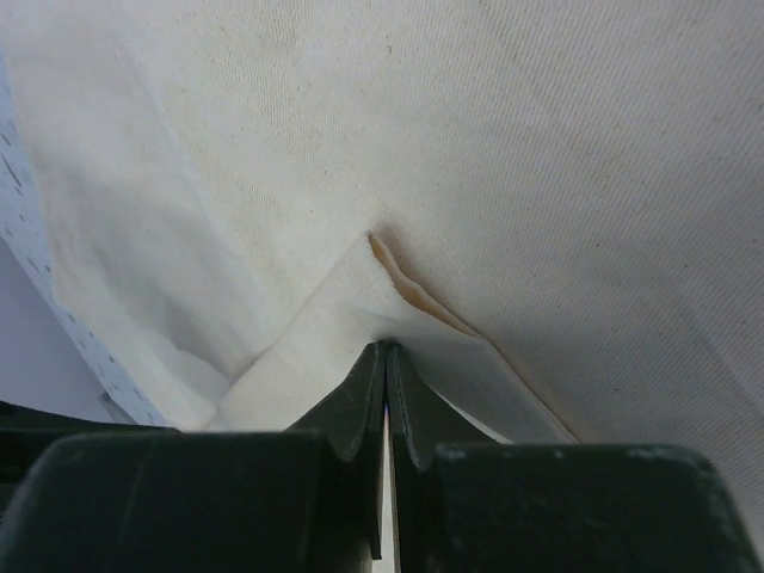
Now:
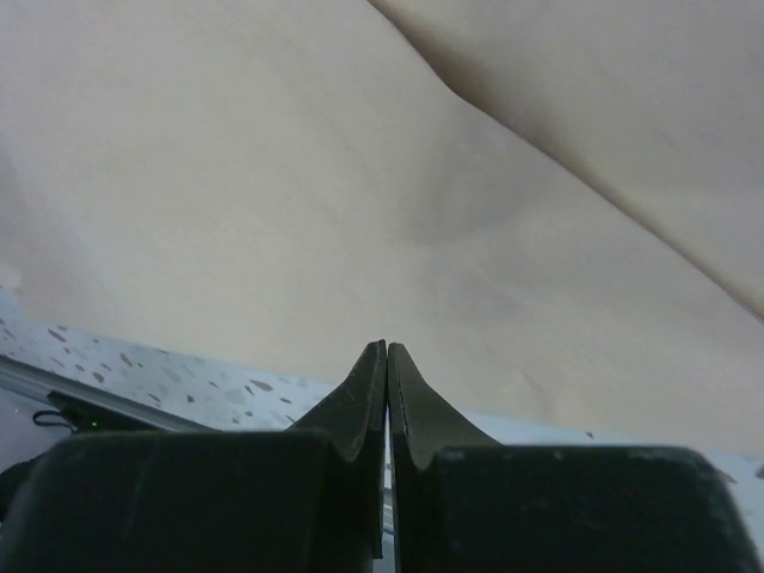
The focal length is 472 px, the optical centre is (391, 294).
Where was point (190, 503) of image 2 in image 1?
on the gripper
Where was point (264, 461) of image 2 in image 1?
on the gripper
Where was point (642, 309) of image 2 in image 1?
out of view
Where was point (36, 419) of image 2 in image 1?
hidden
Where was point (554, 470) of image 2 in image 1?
on the gripper
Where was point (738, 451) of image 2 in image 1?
out of view
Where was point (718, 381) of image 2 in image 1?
out of view
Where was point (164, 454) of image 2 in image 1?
on the gripper
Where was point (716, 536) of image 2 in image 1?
on the gripper
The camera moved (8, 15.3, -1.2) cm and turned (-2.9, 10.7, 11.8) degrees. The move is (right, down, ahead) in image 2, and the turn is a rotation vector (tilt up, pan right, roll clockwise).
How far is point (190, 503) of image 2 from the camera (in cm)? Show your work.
Same point in image 1: it moves with the camera, so can't triangulate
Estimated depth ~ 3.1 cm
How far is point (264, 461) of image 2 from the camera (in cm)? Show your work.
Same point in image 1: it moves with the camera, so can't triangulate
Estimated depth ~ 3.3 cm
